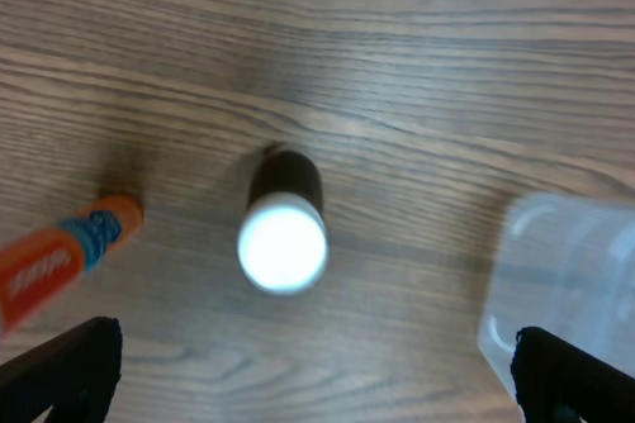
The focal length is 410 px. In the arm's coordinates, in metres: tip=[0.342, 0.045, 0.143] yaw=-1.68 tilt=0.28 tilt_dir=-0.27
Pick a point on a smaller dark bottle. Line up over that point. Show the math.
Smaller dark bottle: at (282, 234)
Spot straight below the gripper: (307, 275)
Offset right in the image ≈ -0.008 m
Offset up in the image ≈ 0.014 m
Image right, in the arm's axes = (cos(yaw), sin(yaw)) = (cos(-1.68), sin(-1.68)) = (-0.109, -0.994)
Image up, in the arm's axes = (-sin(yaw), cos(yaw)) = (0.994, -0.109)
Move = offset right · image right + offset up · image up = -0.008 · (-0.109, -0.994) + 0.014 · (0.994, -0.109) = (0.015, 0.006) m
Target = tip + move = (0.342, 0.045) + (0.015, 0.006) = (0.357, 0.051) m
Distance to move = √(0.015² + 0.006²) = 0.016 m
Already lined up (within 0.02 m)? 0.016 < 0.02, so yes
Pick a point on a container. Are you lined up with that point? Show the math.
Container: at (606, 275)
Spot straight below the gripper: (307, 275)
Offset right in the image ≈ 0.196 m
Offset up in the image ≈ -0.047 m
Image right, in the arm's axes = (cos(yaw), sin(yaw)) = (cos(-1.68), sin(-1.68)) = (-0.109, -0.994)
Image up, in the arm's axes = (-sin(yaw), cos(yaw)) = (0.994, -0.109)
Move = offset right · image right + offset up · image up = 0.196 · (-0.109, -0.994) + (-0.047) · (0.994, -0.109) = (-0.068, -0.190) m
Target = tip + move = (0.342, 0.045) + (-0.068, -0.190) = (0.274, -0.145) m
Distance to move = √((-0.068)² + (-0.190)²) = 0.202 m
Lined up (within 0.02 m)? 0.202 ≥ 0.02, so no
